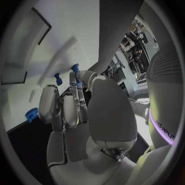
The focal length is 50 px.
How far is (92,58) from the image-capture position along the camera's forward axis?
0.16 m

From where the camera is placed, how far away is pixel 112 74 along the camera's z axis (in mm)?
1344

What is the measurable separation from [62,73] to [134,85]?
3670 millimetres

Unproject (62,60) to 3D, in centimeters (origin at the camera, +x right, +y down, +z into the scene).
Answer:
(-5.3, -4.8, 8.1)

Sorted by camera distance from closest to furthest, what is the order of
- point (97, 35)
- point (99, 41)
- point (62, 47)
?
point (62, 47) < point (97, 35) < point (99, 41)

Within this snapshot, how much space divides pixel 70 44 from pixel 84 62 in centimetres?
8.7

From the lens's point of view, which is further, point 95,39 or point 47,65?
point 95,39

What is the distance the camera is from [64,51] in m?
0.07

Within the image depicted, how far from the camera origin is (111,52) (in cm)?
23.2

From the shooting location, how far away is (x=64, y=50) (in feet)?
0.23

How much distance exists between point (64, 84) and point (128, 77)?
128.67 inches

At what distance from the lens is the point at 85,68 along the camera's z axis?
188mm

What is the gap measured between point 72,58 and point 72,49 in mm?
20

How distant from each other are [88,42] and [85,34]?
0.068 ft

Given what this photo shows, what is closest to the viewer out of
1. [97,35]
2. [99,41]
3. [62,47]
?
[62,47]

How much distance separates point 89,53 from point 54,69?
0.318 feet

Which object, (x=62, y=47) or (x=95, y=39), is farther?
(x=95, y=39)

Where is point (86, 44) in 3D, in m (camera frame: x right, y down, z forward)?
(-0.010, -0.084, 0.093)

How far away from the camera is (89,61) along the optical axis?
166 millimetres

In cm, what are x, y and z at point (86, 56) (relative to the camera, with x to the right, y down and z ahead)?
(-1.4, -8.0, 13.1)

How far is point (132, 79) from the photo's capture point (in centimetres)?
247.7

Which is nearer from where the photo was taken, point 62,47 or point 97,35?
point 62,47

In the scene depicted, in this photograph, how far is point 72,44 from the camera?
71 mm
